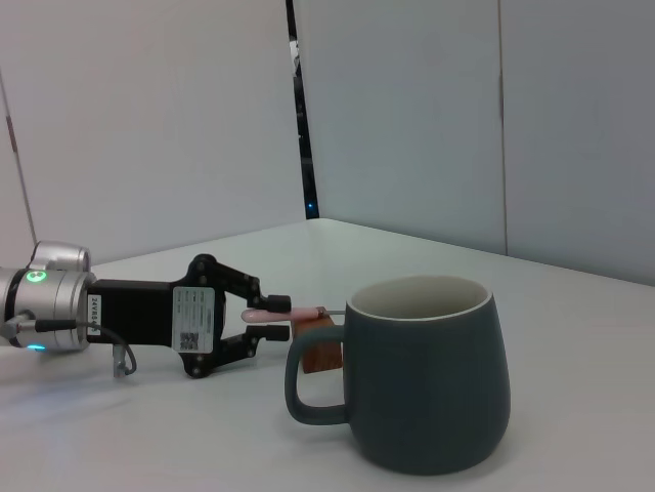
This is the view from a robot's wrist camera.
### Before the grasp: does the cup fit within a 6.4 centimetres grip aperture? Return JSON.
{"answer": false}

